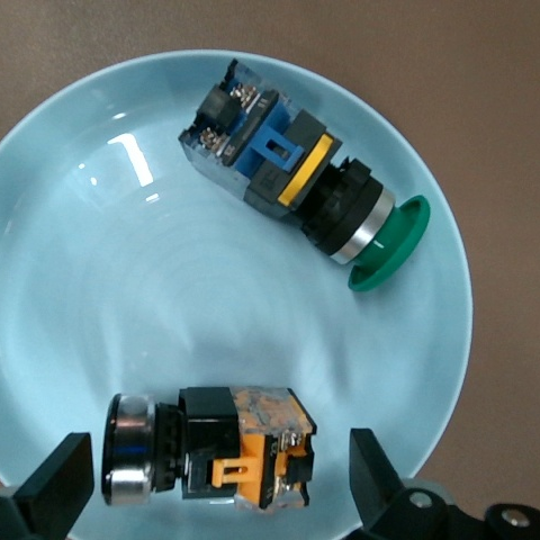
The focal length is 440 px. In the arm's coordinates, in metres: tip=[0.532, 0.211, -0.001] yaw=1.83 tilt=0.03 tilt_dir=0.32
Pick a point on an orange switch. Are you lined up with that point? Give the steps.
Orange switch: at (208, 451)
Spot straight below the gripper: (223, 439)
Gap right in the image ≈ -0.003 m
Gap up in the image ≈ 0.009 m, after correcting for the viewing angle (in raw pixels, the point is below the landing spot)
Image right, in the arm's axes = (cos(yaw), sin(yaw)) = (cos(1.83), sin(1.83)) = (-0.256, 0.967)
Image up, in the arm's axes = (-sin(yaw), cos(yaw)) = (-0.967, -0.256)
Move = gap right · image right + gap up · image up = -0.003 · (-0.256, 0.967) + 0.009 · (-0.967, -0.256) = (-0.008, -0.005) m
New position = tip + move = (0.532, 0.211) + (-0.008, -0.005) = (0.524, 0.206) m
Distance to move = √((-0.008)² + (-0.005)²) = 0.009 m
Lined up (within 0.02 m)? 0.009 < 0.02, so yes
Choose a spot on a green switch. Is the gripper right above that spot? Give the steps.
Green switch: at (304, 181)
Spot straight below the gripper: (223, 439)
Gap right in the image ≈ 0.028 m
Gap up in the image ≈ 0.092 m
Image right, in the arm's axes = (cos(yaw), sin(yaw)) = (cos(1.83), sin(1.83)) = (-0.256, 0.967)
Image up, in the arm's axes = (-sin(yaw), cos(yaw)) = (-0.967, -0.256)
Move = gap right · image right + gap up · image up = 0.028 · (-0.256, 0.967) + 0.092 · (-0.967, -0.256) = (-0.096, 0.004) m
New position = tip + move = (0.532, 0.211) + (-0.096, 0.004) = (0.436, 0.215) m
Distance to move = √((-0.096)² + 0.004²) = 0.096 m
Lined up (within 0.02 m)? 0.096 ≥ 0.02, so no
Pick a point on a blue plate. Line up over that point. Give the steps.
Blue plate: at (24, 293)
Spot straight below the gripper: (223, 439)
Gap right in the image ≈ -0.075 m
Gap up in the image ≈ 0.055 m
Image right, in the arm's axes = (cos(yaw), sin(yaw)) = (cos(1.83), sin(1.83)) = (-0.256, 0.967)
Image up, in the arm's axes = (-sin(yaw), cos(yaw)) = (-0.967, -0.256)
Move = gap right · image right + gap up · image up = -0.075 · (-0.256, 0.967) + 0.055 · (-0.967, -0.256) = (-0.034, -0.087) m
New position = tip + move = (0.532, 0.211) + (-0.034, -0.087) = (0.498, 0.124) m
Distance to move = √((-0.034)² + (-0.087)²) = 0.093 m
Already lined up (within 0.02 m)? 0.093 ≥ 0.02, so no
